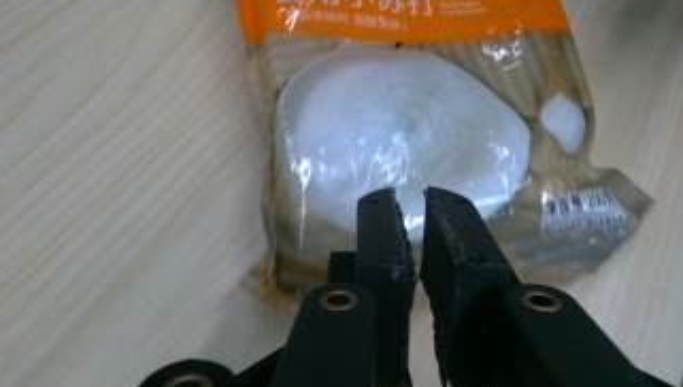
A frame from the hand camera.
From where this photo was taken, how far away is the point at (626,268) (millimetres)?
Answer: ~166 millimetres
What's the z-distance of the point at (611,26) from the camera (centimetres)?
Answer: ~23.2 centimetres
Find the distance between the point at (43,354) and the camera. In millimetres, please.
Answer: ~145 millimetres
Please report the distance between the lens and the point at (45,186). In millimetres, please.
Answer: ~174 millimetres
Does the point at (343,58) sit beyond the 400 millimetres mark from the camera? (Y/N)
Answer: N
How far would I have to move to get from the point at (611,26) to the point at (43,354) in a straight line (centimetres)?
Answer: ~28.3 centimetres
